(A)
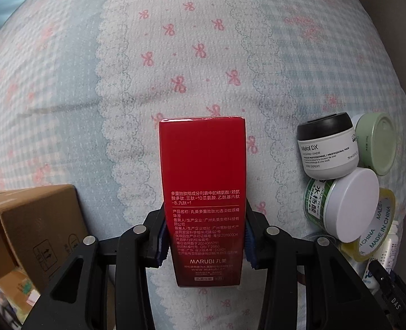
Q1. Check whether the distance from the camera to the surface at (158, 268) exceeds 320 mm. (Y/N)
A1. N

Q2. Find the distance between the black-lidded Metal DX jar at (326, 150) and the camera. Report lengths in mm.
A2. around 105 mm

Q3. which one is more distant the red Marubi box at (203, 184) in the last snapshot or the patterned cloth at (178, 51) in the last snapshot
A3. the patterned cloth

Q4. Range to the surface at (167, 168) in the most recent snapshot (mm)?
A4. around 77 mm

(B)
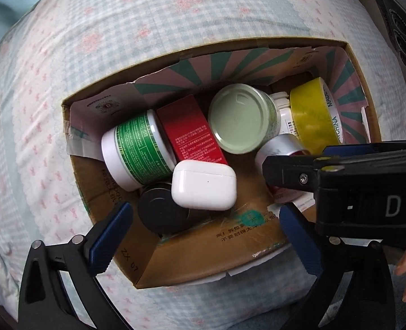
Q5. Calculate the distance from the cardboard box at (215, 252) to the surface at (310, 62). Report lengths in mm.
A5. around 247 mm

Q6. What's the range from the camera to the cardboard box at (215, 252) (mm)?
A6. around 142 mm

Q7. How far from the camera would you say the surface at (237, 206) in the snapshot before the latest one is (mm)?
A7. around 79 mm

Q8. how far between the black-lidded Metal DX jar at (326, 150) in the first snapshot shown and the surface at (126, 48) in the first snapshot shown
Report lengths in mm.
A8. around 197 mm

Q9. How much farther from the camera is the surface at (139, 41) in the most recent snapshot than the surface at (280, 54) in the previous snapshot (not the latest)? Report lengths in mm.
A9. 56 mm

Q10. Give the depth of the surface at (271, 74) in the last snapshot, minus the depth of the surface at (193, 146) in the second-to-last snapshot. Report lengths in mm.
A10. 99 mm

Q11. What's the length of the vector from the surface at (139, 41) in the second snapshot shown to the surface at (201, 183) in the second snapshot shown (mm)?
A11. around 214 mm

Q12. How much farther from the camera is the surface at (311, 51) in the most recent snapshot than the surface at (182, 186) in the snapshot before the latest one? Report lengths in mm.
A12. 53 mm

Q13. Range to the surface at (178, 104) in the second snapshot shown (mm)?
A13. around 165 mm

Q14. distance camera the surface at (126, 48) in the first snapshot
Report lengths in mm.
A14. around 129 mm

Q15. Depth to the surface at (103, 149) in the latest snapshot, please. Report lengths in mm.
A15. around 139 mm

